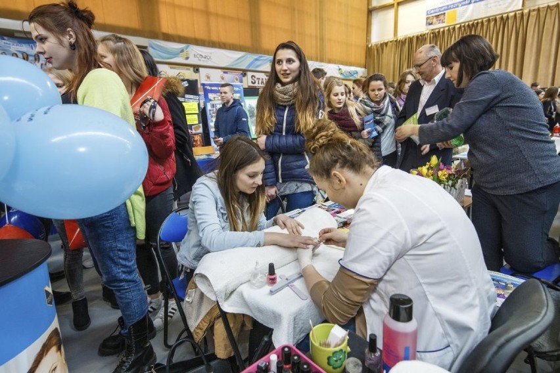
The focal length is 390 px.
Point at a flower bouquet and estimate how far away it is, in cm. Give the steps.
Pixel: (445, 176)
Edges: (422, 165), (466, 188)
Apparent size = sqrt((466 - 422)^2 + (188 - 165)^2) = 50 px
Real size: about 30.4 cm
Depth = focal length * real size / apparent size = 390 * 30.4 / 50 = 237.1 cm
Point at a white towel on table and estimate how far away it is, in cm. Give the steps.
Pixel: (244, 259)
Edges: (198, 286), (332, 217)
Apparent size = sqrt((332 - 198)^2 + (286 - 217)^2) = 151 px
Real size: about 62.3 cm
Depth = focal length * real size / apparent size = 390 * 62.3 / 151 = 160.9 cm
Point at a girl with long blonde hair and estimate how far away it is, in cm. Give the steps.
Pixel: (158, 165)
Edges: (131, 41), (163, 325)
Apparent size = sqrt((163 - 131)^2 + (325 - 41)^2) = 286 px
Real size: about 167.4 cm
Depth = focal length * real size / apparent size = 390 * 167.4 / 286 = 228.3 cm
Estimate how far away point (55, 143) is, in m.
1.36
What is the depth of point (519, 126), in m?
2.08
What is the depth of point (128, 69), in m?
2.23
